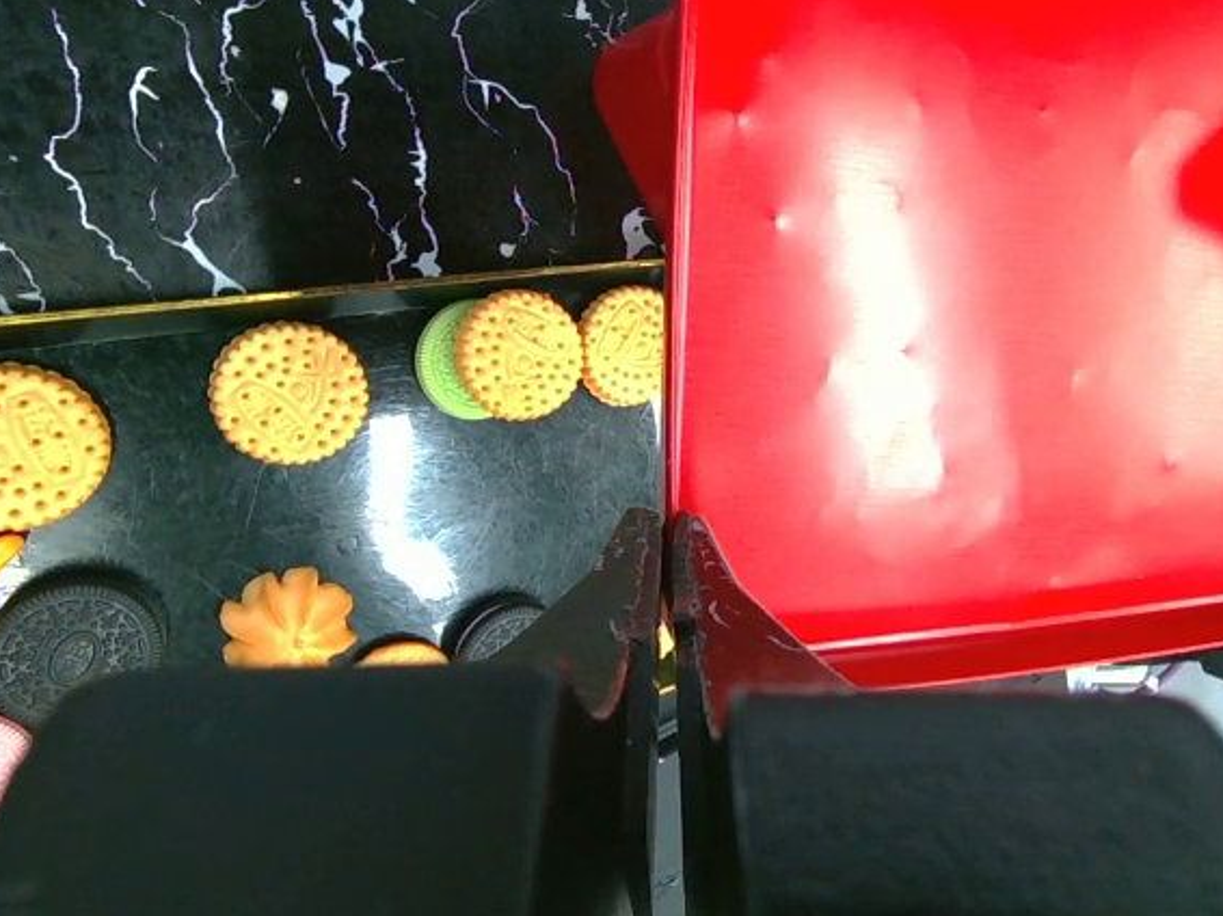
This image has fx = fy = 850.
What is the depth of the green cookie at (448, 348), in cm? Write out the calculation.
Real size ~ 3.9 cm
Edges: (444, 309), (456, 416)
Size in the image = sqrt((456 - 444)**2 + (416 - 309)**2) = 108 px
Distance = focal length * real size / size in the image = 850 * 3.9 / 108 = 30.7 cm
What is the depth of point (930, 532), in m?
0.17
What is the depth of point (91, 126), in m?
0.25
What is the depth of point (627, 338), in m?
0.33
